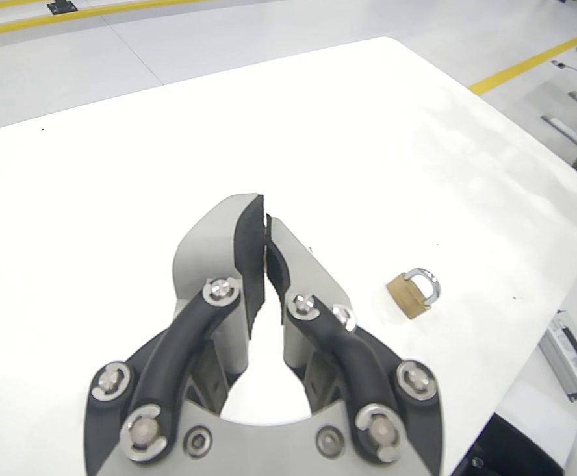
Checking: how far is the small brass padlock seen at (412, 294) from point (444, 190) (m)?
=> 0.219
what is distance of point (509, 191) to the camera
Give it in m.
=> 0.507
Estimate the true distance between the white table seen at (77, 190) and point (417, 47). Give it in m.
=> 2.559
